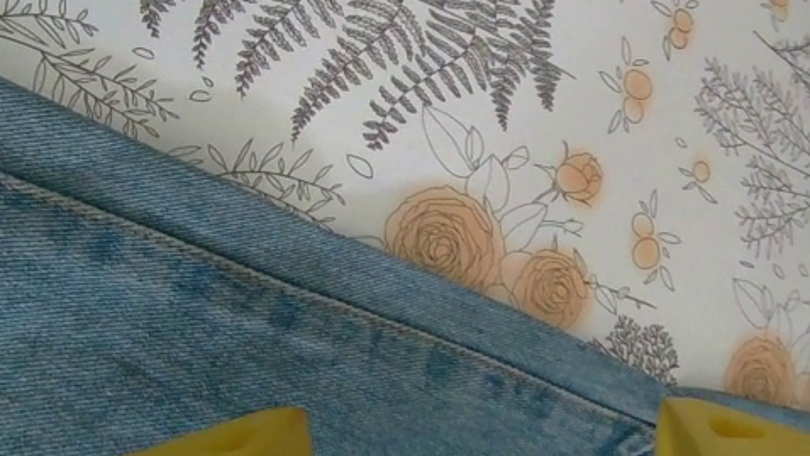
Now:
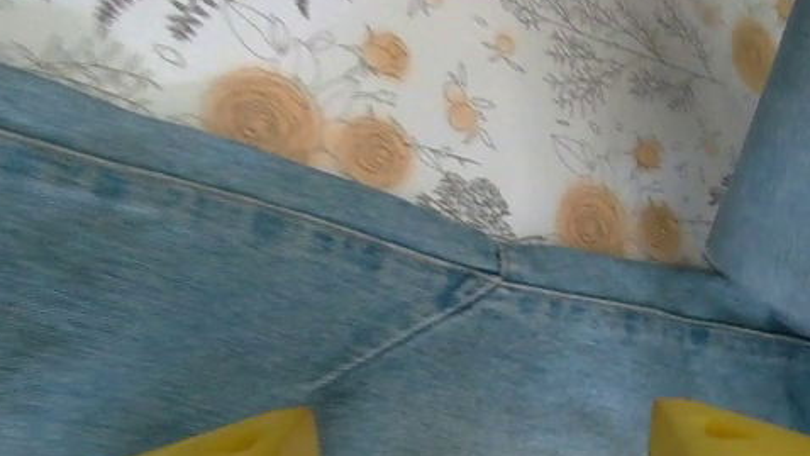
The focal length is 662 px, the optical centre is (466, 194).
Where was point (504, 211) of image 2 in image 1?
[673, 364]
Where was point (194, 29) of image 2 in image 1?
[389, 138]
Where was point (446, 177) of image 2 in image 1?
[621, 322]
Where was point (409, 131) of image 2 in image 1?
[590, 267]
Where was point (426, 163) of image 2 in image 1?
[602, 305]
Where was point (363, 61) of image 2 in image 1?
[555, 184]
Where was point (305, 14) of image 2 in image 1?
[504, 126]
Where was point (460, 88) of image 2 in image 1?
[648, 220]
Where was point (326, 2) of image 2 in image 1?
[527, 113]
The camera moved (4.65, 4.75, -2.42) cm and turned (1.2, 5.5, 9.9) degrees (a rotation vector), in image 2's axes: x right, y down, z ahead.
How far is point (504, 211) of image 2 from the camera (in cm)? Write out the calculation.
In image 1: (673, 364)
Lens distortion: small
Corrected for the turn = (673, 364) rotated by (-1.2, -5.5, -9.9) degrees = (633, 342)
Parallax in y = 342 - 211 = 131 px
Pixels from centre = 342 - 194 = 148 px
Depth = (focal length · move down - pixels from centre · move ahead) / parallax = (662 · 4.75 - 148 · (-2.42)) / 131 = (3144.5 - (-358.16)) / 131 = 3502.66 / 131 = 26.7 cm
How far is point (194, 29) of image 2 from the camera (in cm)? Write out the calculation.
In image 1: (389, 138)
Lens distortion: small
Corrected for the turn = (389, 138) rotated by (-1.2, -5.5, -9.9) degrees = (317, 171)
Parallax in y = 171 - 29 = 142 px
Pixels from centre = 171 - 194 = -23 px
Depth = (focal length · move down - pixels from centre · move ahead) / parallax = (662 · 4.75 - (-23) · (-2.42)) / 142 = (3144.5 - 55.66) / 142 = 3088.84 / 142 = 21.8 cm
